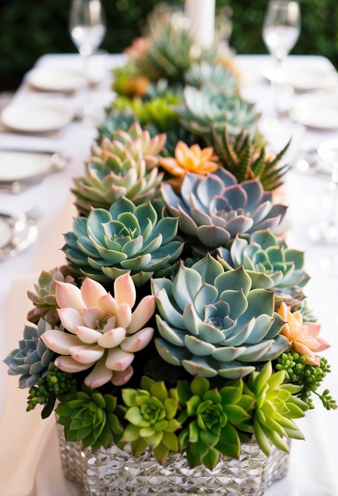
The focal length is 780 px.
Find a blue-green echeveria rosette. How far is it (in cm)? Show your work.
Location: (216, 321)
Edges: (152, 293), (284, 349)
Apparent span = sqrt((284 - 152)**2 + (349 - 293)**2) = 143 px
True span ~ 16.2 cm
Distance = focal length * true span / apparent span = 780 * 16.2 / 143 = 88.4 cm
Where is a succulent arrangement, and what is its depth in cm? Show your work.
Location: (174, 277)
Edges: (160, 461), (177, 31)
Apparent span = sqrt((177 - 160)**2 + (461 - 31)**2) = 430 px
True span ~ 51.5 cm
Distance = focal length * true span / apparent span = 780 * 51.5 / 430 = 93.4 cm
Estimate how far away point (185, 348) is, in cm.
87.4
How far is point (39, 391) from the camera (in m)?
0.877
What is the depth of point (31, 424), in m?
1.057
